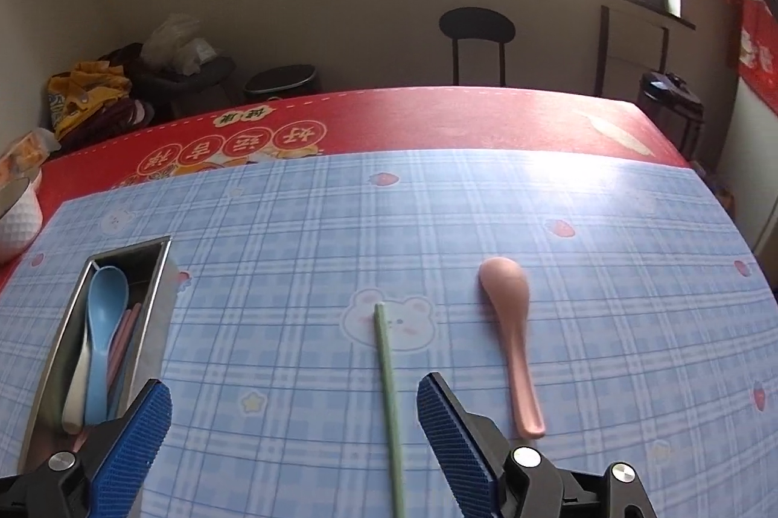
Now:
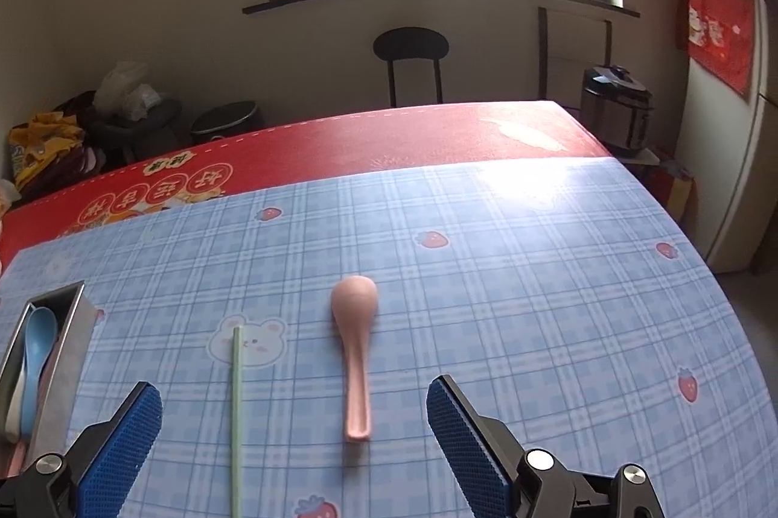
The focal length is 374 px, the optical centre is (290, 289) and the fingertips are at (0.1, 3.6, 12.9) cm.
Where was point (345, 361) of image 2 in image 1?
[505, 349]
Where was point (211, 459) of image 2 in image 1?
[363, 461]
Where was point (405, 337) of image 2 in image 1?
[555, 327]
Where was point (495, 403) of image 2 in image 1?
[634, 399]
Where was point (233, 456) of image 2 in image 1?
[394, 457]
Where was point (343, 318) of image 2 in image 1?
[502, 302]
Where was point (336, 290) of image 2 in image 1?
[485, 270]
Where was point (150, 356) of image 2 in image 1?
[264, 333]
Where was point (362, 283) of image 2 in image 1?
[510, 265]
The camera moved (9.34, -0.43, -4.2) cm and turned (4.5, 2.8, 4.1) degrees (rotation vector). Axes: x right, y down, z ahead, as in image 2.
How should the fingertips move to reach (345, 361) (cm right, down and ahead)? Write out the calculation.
Same point in image 1: (505, 349)
Lens distortion: too large to triangulate
Depth ≈ 26.1 cm
Right of the camera = (x - centre x) × depth / focal length = (345 - 290) × 26.1 / 374 = 3.8 cm
Down from the camera = (y - centre y) × depth / focal length = (361 - 289) × 26.1 / 374 = 5.0 cm
From the fingertips = (right, down, depth) - fingertips = (3.8, 5.0, 26.1) - (0.1, 3.6, 12.9) = (3.7, 1.4, 13.2) cm
Is that point where the fingertips would close? no
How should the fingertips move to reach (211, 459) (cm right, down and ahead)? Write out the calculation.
Same point in image 1: (363, 461)
Lens distortion: too large to triangulate
Depth ≈ 23.1 cm
Right of the camera ≈ -5.3 cm
Down from the camera ≈ 11.5 cm
From the fingertips = (right, down, depth) - fingertips = (-5.3, 11.5, 23.1) - (0.1, 3.6, 12.9) = (-5.4, 7.9, 10.2) cm
Is that point where the fingertips would close? no
